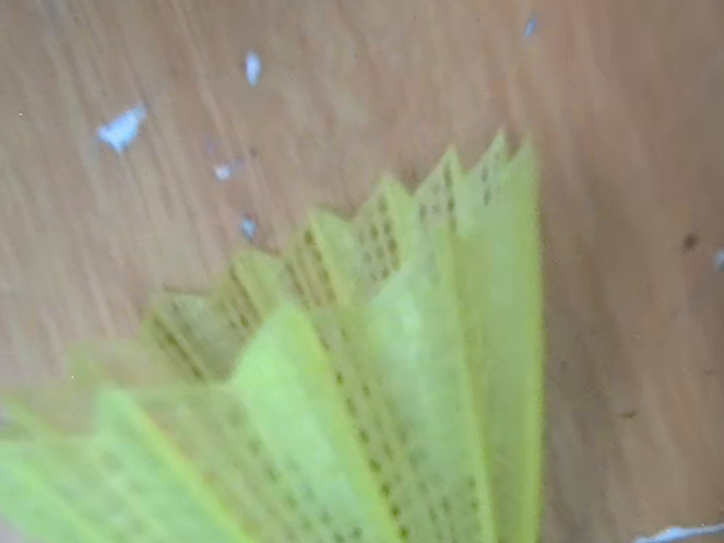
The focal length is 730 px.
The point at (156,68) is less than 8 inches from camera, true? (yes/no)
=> yes
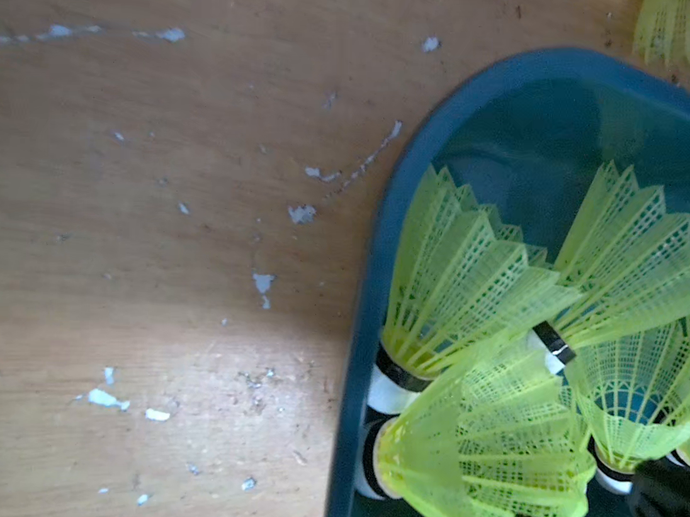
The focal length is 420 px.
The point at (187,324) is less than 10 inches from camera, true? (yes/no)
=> yes
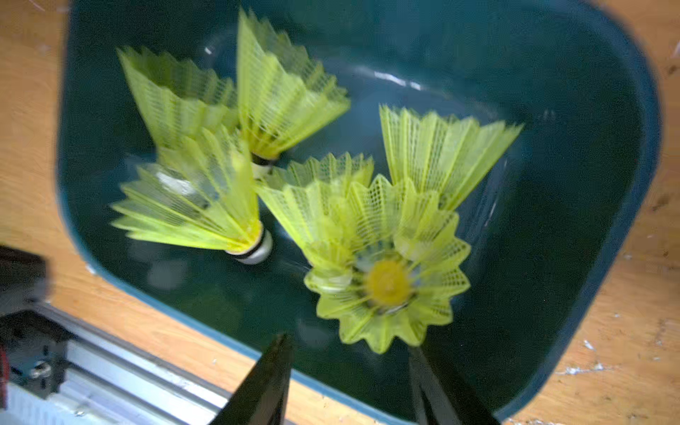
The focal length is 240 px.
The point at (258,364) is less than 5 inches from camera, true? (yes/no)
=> yes
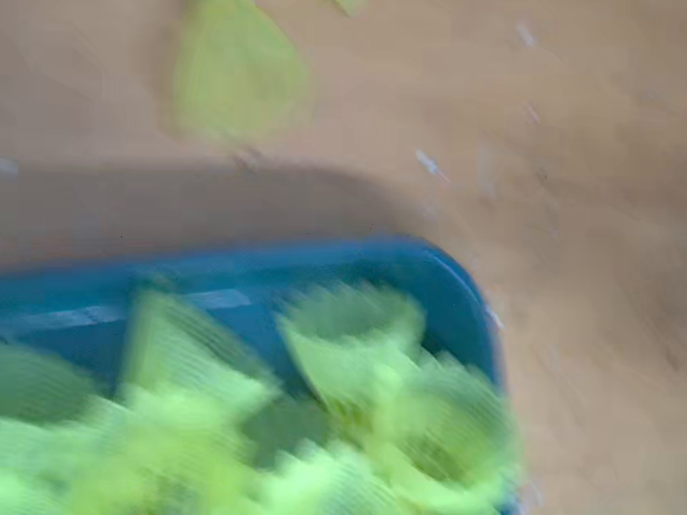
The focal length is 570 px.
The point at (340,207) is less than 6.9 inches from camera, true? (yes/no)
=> no
